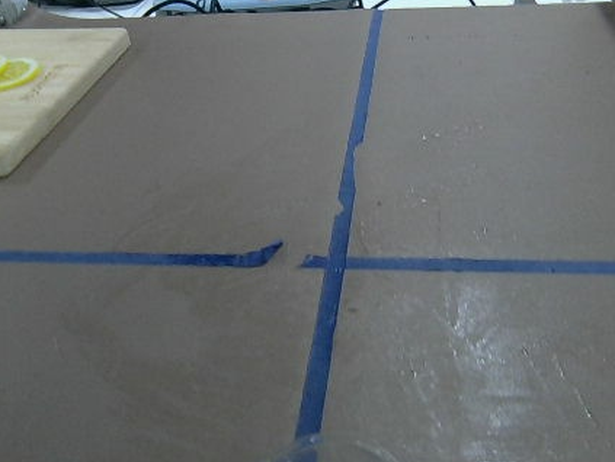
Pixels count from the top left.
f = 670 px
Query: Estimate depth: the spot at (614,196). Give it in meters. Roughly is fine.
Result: 0.40
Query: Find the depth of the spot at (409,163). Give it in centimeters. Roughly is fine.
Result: 45
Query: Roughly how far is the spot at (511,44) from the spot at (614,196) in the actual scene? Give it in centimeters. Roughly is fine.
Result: 24
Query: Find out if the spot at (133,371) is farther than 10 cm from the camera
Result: yes
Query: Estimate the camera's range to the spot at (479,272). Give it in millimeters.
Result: 354
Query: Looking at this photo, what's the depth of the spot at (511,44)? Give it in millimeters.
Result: 590
